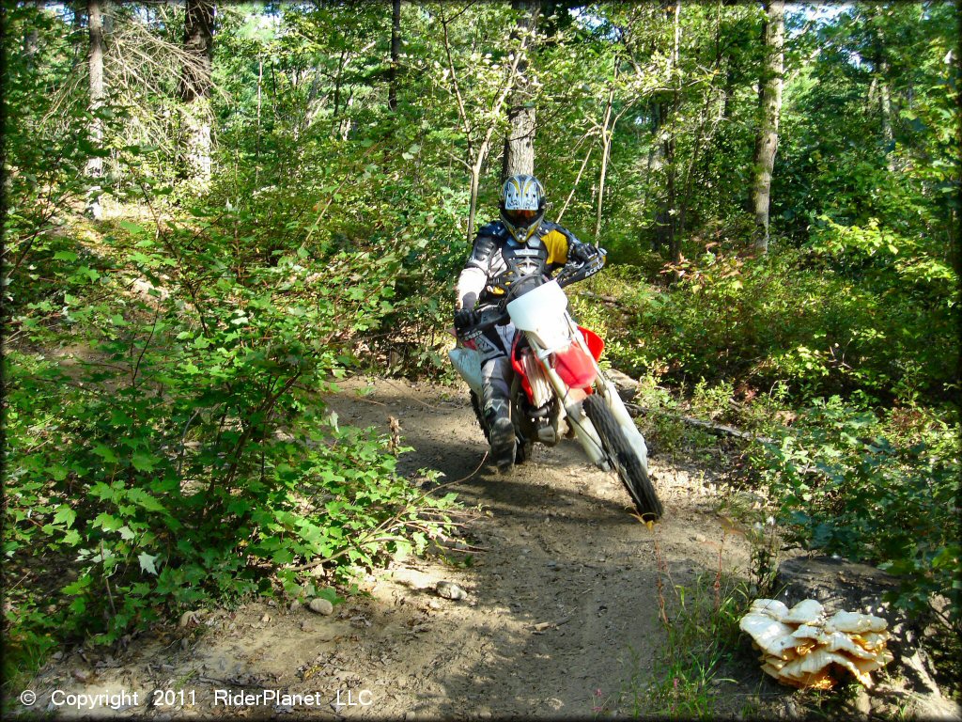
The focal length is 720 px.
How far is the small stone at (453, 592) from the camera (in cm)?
416.4
